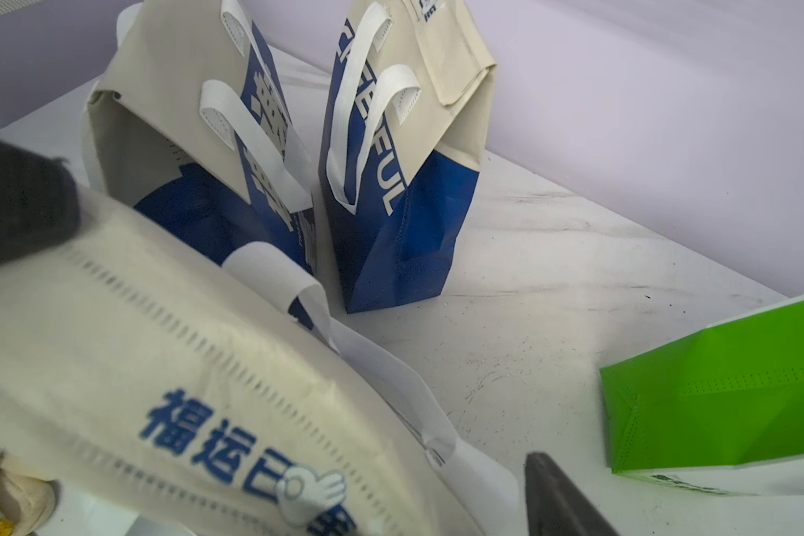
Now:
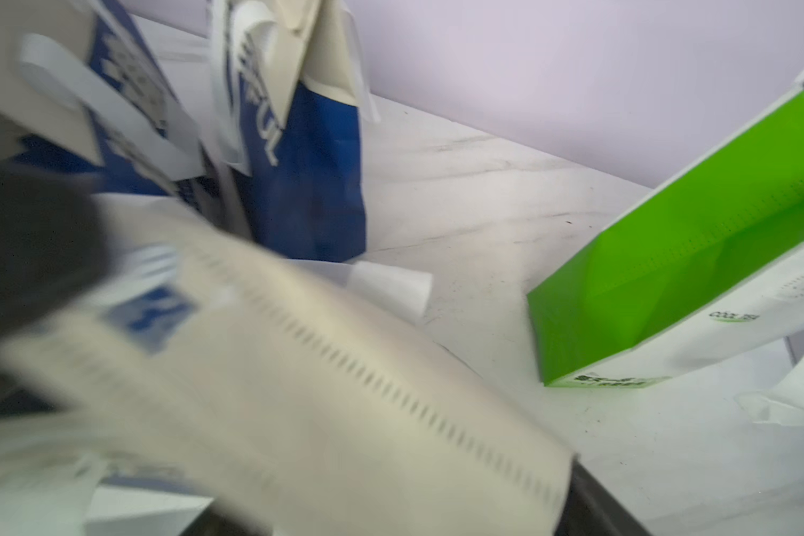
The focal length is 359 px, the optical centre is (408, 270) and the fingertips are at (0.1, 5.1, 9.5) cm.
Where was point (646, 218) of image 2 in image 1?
[767, 329]
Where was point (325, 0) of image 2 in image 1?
[484, 82]
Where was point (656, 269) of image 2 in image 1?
[772, 386]
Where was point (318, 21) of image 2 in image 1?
[472, 98]
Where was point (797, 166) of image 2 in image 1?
out of view
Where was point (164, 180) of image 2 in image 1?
[284, 212]
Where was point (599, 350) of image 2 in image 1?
[691, 456]
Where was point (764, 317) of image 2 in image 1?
out of view
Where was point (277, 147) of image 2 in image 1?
[396, 199]
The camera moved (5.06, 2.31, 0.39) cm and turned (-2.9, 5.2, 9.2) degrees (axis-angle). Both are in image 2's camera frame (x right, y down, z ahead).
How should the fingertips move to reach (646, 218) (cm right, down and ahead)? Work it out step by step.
In image 1: (767, 329)
Lens distortion: small
Corrected for the turn = (767, 329) rotated by (2.9, -5.2, -9.2) degrees = (709, 256)
Disparity in x = 709 − 646 = 63 px
Pixels from centre = 709 − 408 = 301 px
Depth = (focal length × move right − pixels from centre × move ahead) ÷ disparity = (359 × 5.06 − 301 × 0.39) ÷ 63 = (1816.54 − 117.39) ÷ 63 = 1699.15 ÷ 63 = 27.0 cm
Right of the camera ≈ 17.9 cm
Down from the camera ≈ -3.7 cm
Offset = (right, down, depth) − fingertips = (17.9, -3.7, 27.0) − (0.1, 5.1, 9.5) = (17.8, -8.8, 17.5) cm
Between the fingers? no
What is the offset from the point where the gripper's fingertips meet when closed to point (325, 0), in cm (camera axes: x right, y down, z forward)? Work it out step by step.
In image 1: (484, 82)
Lens distortion: small
Corrected for the turn = (484, 82) rotated by (2.9, -5.2, -9.2) degrees = (419, 53)
Disparity in x = 419 − 325 = 94 px
Pixels from centre = 419 − 408 = 11 px
Depth = (focal length × move right − pixels from centre × move ahead) ÷ disparity = (359 × 5.06 − 11 × 0.39) ÷ 94 = (1816.54 − 4.29) ÷ 94 = 1812.25 ÷ 94 = 19.3 cm
Right of the camera ≈ -4.5 cm
Down from the camera ≈ -13.5 cm
Offset = (right, down, depth) − fingertips = (-4.5, -13.5, 19.3) − (0.1, 5.1, 9.5) = (-4.6, -18.6, 9.8) cm
Between the fingers? no
